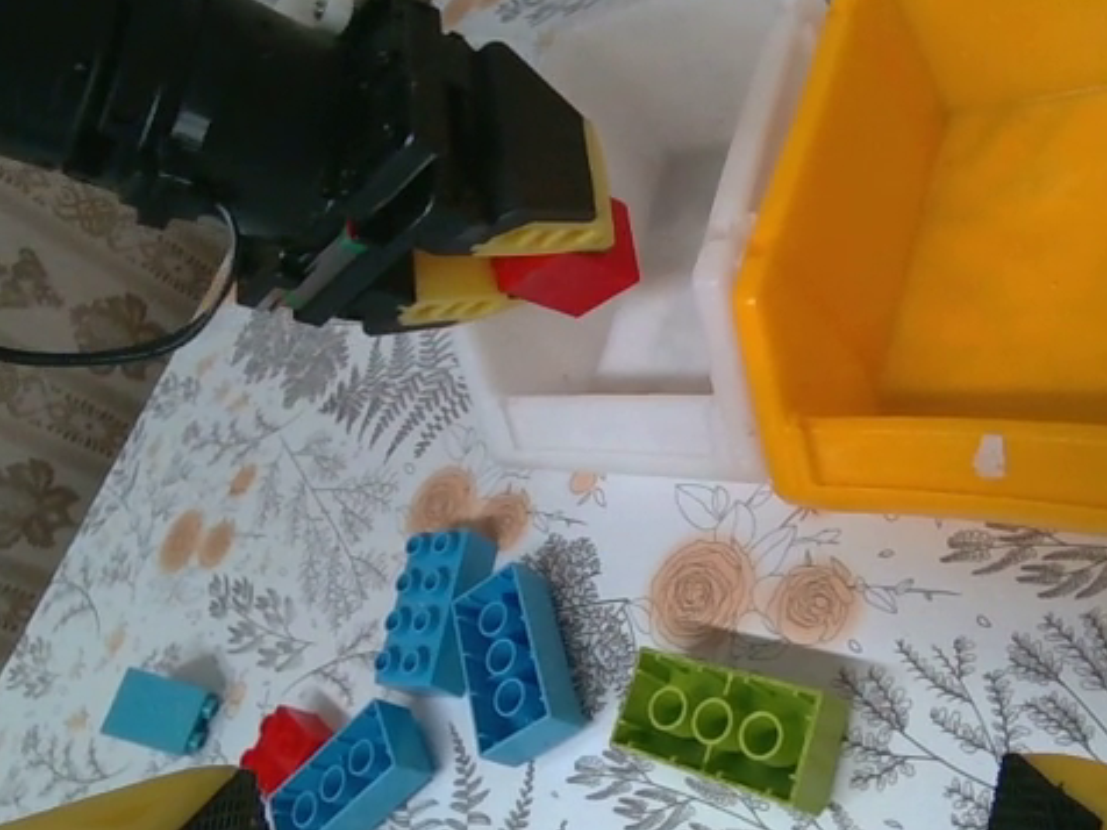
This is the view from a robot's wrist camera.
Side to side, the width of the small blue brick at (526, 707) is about 37 millimeters.
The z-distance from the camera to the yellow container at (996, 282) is 293 millimeters.
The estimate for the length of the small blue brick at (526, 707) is 68 millimeters.
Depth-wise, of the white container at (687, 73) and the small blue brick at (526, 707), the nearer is the small blue brick.
